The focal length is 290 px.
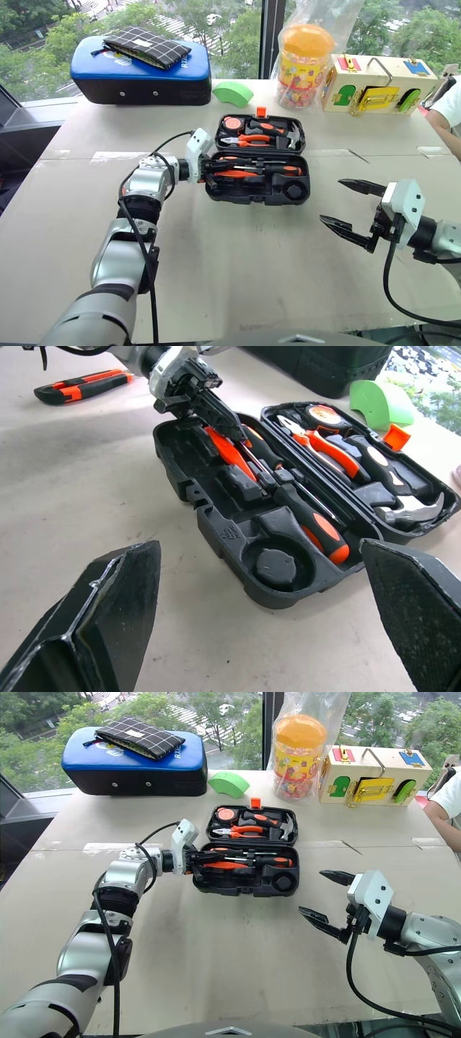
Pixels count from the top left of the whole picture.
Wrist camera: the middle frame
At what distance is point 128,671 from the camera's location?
0.233ft

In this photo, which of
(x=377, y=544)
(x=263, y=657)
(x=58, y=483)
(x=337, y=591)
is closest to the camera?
(x=377, y=544)

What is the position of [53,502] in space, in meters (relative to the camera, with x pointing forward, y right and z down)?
(0.254, -0.155, -0.017)

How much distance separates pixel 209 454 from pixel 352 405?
12.59 inches

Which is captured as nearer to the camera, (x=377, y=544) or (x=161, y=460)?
(x=377, y=544)

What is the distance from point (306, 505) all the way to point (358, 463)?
132mm

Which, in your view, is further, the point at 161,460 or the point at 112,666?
the point at 161,460

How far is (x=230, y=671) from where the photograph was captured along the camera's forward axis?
183 millimetres

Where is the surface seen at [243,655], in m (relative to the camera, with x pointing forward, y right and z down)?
(0.191, 0.011, 0.090)

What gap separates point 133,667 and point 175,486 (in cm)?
20.7

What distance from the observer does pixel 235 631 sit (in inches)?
7.91

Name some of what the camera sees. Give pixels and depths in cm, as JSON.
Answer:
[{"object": "slim orange tester", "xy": [229, 454], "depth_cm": 30.1}, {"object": "folding cutter", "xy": [85, 385], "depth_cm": 37.2}]

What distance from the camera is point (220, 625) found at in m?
0.202

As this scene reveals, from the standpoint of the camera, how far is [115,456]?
0.307 metres

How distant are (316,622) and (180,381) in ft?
0.854

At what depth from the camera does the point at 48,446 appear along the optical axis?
0.305 m

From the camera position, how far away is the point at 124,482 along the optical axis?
283mm

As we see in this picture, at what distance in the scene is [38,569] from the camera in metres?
0.210
